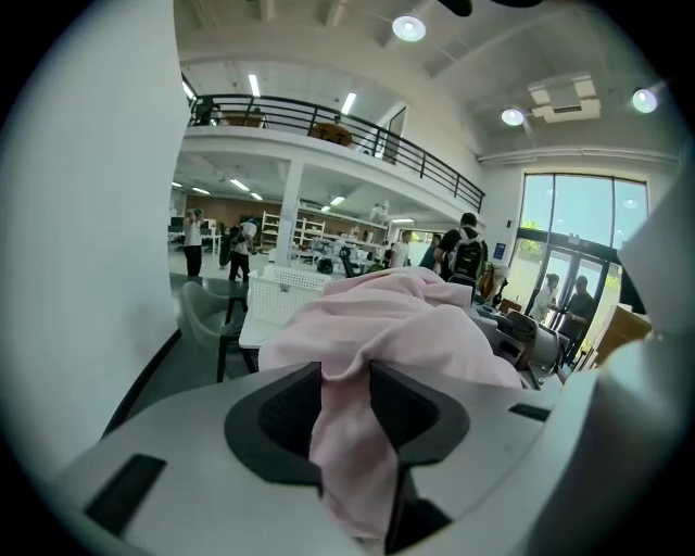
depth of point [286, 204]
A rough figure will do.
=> About 110 inches from the camera.
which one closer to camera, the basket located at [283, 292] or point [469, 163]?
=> That's the basket located at [283, 292].
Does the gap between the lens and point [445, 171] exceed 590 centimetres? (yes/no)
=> No
